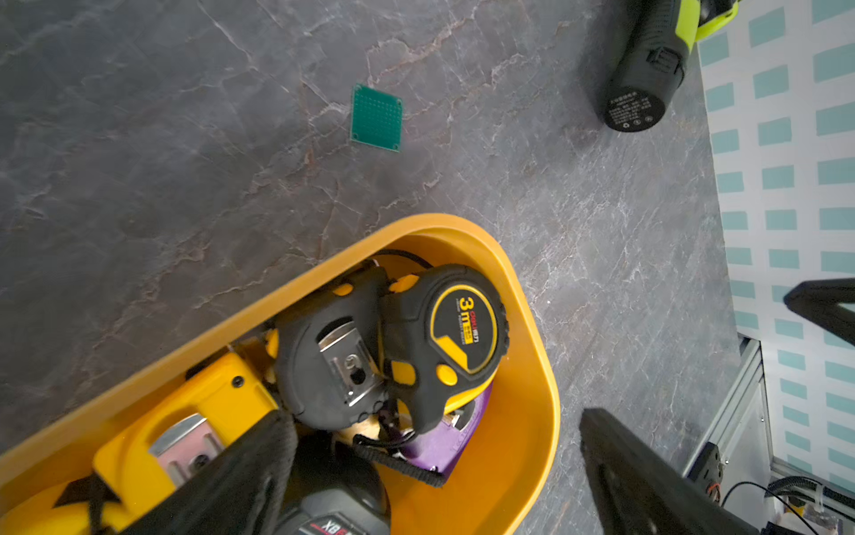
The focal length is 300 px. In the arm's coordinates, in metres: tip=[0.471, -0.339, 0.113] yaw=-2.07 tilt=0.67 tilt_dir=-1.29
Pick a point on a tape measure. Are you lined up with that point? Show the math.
Tape measure: pixel (443, 324)
Spot straight below the gripper: (371, 370)
Offset right in the picture ~ 0.026 m
Offset up in the picture ~ 0.023 m
Picture right, in the arm's axes = (cos(yaw), sin(yaw)) = (cos(-2.07), sin(-2.07)) = (-0.479, -0.878)
Picture up, in the arm's axes = (-sin(yaw), cos(yaw)) = (0.878, -0.479)
Move = offset right * picture right + offset up * picture up = 0.026 * (-0.479, -0.878) + 0.023 * (0.878, -0.479) = (0.008, -0.034) m
New position = tip + move = (0.471, -0.339) + (0.008, -0.034) = (0.479, -0.373) m
Distance to move = sqrt(0.008**2 + (-0.034)**2) = 0.035 m
Lined up (within 0.02 m)? 0.035 >= 0.02, so no
